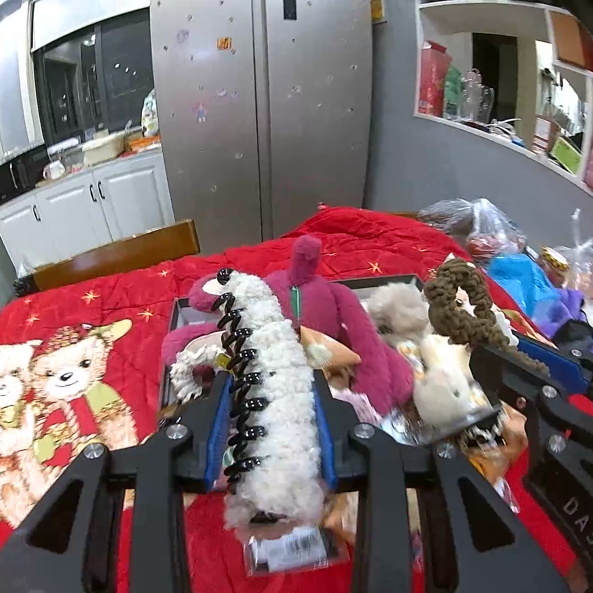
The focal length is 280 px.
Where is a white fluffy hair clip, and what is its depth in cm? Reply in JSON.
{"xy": [273, 474], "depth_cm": 7.1}
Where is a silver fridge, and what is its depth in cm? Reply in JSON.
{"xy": [263, 87], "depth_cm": 83.6}
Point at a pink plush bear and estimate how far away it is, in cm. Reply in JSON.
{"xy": [332, 309], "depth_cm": 25.9}
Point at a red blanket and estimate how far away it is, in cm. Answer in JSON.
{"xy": [84, 345], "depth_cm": 30.7}
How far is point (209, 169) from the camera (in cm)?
102.5
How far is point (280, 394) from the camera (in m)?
0.09
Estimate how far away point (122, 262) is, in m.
0.52
